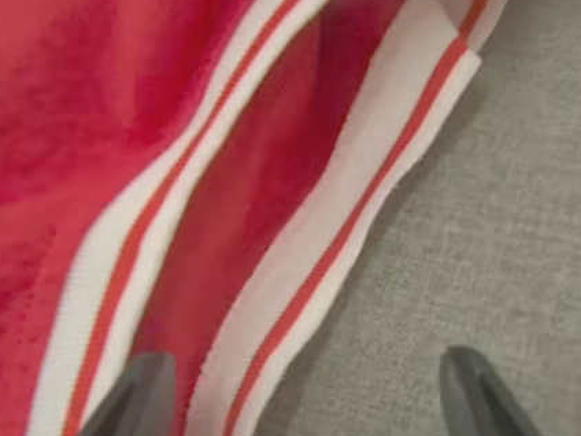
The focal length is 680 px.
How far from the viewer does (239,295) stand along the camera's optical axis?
0.129 m

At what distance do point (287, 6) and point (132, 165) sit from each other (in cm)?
4.1

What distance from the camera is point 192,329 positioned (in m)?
0.123

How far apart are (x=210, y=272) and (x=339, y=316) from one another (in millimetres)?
26

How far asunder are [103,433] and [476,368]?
55 mm

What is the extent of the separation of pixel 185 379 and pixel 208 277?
2.0cm

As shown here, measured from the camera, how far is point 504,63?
16.5 cm

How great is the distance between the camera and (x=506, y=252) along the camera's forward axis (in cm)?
12.5

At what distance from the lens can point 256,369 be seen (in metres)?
0.118

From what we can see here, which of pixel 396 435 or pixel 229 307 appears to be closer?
pixel 396 435

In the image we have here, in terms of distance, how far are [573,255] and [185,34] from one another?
0.274ft

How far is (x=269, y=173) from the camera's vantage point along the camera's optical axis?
0.444 ft

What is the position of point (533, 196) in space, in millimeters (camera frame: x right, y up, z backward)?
(49, 4, -132)

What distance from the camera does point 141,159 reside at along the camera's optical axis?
13.5 centimetres

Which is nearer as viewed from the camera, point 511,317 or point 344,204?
point 511,317

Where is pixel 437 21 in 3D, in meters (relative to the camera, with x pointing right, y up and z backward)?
(0.032, 0.041, -0.150)

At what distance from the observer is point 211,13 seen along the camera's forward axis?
13.7cm

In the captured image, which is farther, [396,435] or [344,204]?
[344,204]

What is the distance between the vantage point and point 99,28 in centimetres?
14.0

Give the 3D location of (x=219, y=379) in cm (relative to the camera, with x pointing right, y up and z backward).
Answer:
(-1.3, -2.9, -11.9)
